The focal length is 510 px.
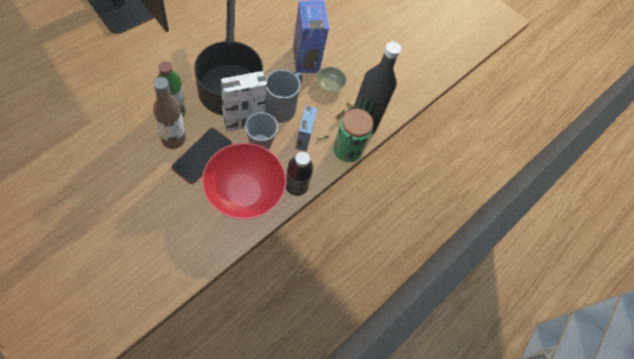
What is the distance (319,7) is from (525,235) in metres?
1.481

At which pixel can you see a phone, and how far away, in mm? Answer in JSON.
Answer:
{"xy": [200, 155], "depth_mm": 1207}

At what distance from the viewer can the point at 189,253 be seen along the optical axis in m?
1.113

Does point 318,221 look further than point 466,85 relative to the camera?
No

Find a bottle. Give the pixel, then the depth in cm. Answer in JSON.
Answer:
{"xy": [379, 86], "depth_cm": 112.0}

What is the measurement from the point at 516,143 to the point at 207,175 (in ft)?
5.760

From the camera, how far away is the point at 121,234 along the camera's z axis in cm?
110.9

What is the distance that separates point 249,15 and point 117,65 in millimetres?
397

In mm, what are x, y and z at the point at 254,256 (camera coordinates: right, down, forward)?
(-251, 306, 2041)

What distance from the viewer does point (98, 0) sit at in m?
1.368

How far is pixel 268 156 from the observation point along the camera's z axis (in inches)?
46.51

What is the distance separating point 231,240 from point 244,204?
88 millimetres

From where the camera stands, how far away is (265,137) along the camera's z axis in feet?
4.122

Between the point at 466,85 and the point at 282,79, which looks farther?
the point at 466,85

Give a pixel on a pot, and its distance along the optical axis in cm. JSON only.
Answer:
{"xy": [223, 61], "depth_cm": 132.3}

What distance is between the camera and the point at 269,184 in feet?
3.911

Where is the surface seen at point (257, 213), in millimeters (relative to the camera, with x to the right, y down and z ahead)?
(-134, 75, 1148)

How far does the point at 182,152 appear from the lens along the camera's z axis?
121.3cm

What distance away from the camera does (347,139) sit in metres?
1.166
